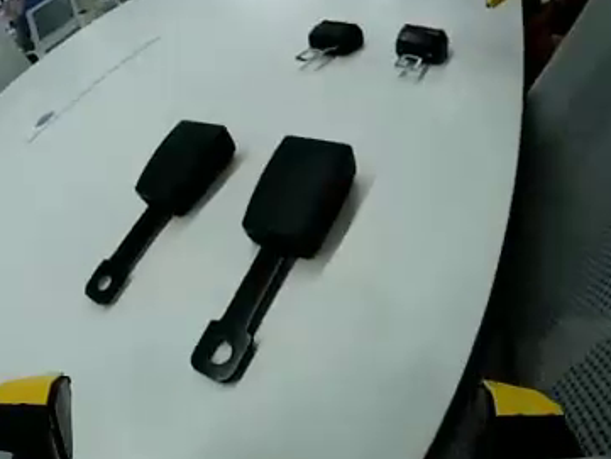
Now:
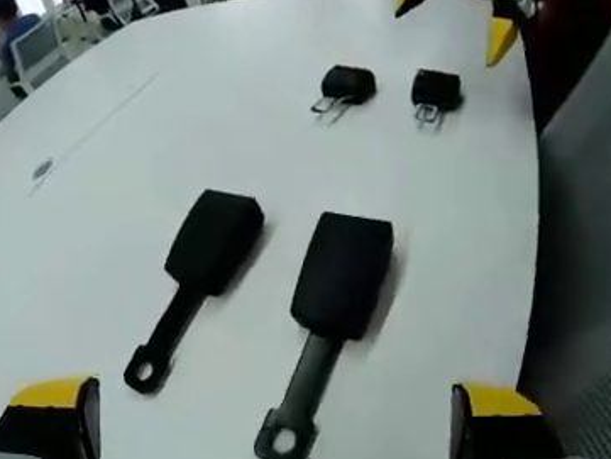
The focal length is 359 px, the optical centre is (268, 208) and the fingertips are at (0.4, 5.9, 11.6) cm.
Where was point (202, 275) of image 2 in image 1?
[168, 195]
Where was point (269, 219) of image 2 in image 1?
[241, 150]
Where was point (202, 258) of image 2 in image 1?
[170, 180]
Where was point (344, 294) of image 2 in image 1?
[297, 209]
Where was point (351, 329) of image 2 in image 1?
[302, 247]
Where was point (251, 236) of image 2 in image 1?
[220, 163]
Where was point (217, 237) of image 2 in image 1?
[186, 161]
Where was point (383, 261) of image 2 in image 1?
[340, 182]
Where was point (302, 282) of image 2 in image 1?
[256, 196]
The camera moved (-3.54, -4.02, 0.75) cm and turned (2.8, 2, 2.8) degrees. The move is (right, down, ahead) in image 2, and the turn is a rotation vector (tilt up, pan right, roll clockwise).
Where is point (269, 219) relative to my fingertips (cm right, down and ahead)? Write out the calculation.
In image 1: (241, 150)
Lens distortion: small
Corrected for the turn = (241, 150) rotated by (-2.8, -2, -2.8) degrees = (226, 169)
Shift in y = 169 - 219 = -50 px
Pixels from centre = 169 - 208 = -39 px
Depth = (focal length * move down - pixels from centre * move ahead) / shift = (359 * (-4.02) - (-39) * 0.75) / (-50) = (-1443.18 - (-29.25)) / (-50) = -1413.93 / (-50) = 28.3 cm
Right of the camera = (x - centre x) * depth / focal length = (269 - 268) * 28.3 / 359 = 0.1 cm
Down from the camera = (y - centre y) * depth / focal length = (219 - 208) * 28.3 / 359 = 0.9 cm
From the fingertips = (right, down, depth) - fingertips = (0.1, 0.9, 28.3) - (0.4, 5.9, 11.6) = (-0.3, -5.0, 16.7) cm
Is that point where the fingertips would close? no
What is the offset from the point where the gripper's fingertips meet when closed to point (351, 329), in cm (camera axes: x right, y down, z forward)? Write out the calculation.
In image 1: (302, 247)
Lens distortion: too large to triangulate
Estimated depth: about 19.1 cm
Right of the camera: about 4.7 cm
Down from the camera: about 6.8 cm
From the fingertips = (right, down, depth) - fingertips = (4.7, 6.8, 19.1) - (0.4, 5.9, 11.6) = (4.3, 0.9, 7.5) cm
Is that point where the fingertips would close? no
